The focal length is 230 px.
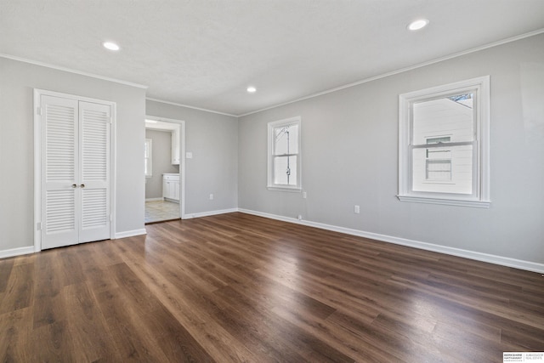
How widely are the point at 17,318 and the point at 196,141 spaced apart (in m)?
4.35

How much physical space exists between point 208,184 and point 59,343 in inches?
178

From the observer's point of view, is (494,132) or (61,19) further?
(494,132)

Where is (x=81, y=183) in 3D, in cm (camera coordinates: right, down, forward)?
(-289, 3, 355)

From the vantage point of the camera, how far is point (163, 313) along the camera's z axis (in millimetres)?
1841

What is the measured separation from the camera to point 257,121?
5.93 m

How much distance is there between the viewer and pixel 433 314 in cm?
184

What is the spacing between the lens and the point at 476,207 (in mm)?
2926

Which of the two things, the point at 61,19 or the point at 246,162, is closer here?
the point at 61,19

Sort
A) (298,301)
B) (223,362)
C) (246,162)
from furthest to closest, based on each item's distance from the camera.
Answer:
(246,162)
(298,301)
(223,362)

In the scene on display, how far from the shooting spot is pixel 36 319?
176cm

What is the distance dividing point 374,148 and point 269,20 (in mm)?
2480

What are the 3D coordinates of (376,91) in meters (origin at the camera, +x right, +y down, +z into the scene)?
(1.68, -1.45, 3.78)

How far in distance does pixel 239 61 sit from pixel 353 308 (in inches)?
126

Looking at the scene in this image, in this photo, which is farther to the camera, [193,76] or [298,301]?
[193,76]

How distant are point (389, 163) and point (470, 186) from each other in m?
1.02

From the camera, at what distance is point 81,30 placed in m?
2.50

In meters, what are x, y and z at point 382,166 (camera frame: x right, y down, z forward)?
(1.76, -0.24, 3.73)

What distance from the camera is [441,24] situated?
2408mm

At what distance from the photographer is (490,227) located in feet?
9.31

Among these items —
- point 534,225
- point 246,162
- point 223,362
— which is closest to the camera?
point 223,362

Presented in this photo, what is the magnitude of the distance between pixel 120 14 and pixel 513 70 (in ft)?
13.9

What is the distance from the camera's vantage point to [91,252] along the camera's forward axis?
3.23 m
